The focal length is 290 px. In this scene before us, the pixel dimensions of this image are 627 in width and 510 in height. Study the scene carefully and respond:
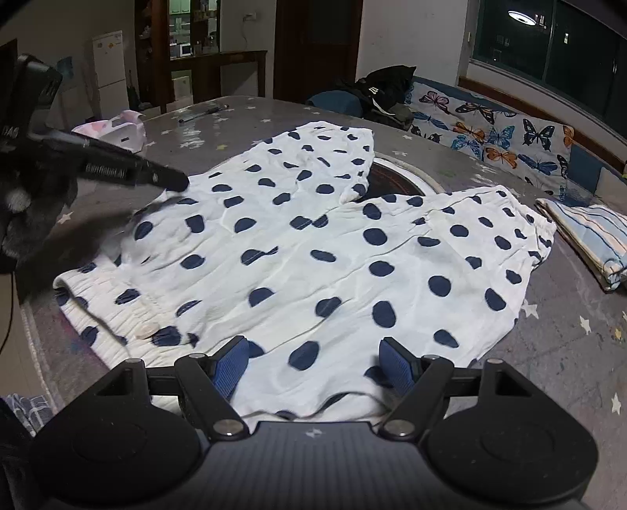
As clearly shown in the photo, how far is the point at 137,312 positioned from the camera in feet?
0.57

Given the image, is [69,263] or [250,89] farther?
[250,89]

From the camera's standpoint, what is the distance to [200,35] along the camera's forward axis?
7.938ft

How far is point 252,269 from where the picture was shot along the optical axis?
22.1cm

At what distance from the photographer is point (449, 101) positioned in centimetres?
149.8

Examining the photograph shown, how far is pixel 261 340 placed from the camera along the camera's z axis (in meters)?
0.18

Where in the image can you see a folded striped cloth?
[588,232]

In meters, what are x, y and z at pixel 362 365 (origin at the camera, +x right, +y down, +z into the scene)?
(0.031, 0.058, 0.174)

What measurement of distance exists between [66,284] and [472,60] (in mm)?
2880

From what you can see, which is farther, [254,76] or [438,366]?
[254,76]

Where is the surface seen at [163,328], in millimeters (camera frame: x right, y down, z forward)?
(-98, 37, 170)

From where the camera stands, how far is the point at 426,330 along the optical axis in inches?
7.82

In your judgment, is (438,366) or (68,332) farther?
(68,332)

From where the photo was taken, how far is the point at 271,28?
202.0cm

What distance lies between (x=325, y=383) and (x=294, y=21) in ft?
9.82

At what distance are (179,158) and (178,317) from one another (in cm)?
31.6

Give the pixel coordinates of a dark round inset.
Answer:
[392, 183]

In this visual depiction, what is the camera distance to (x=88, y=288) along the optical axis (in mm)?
177

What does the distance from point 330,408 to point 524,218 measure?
38.4 centimetres
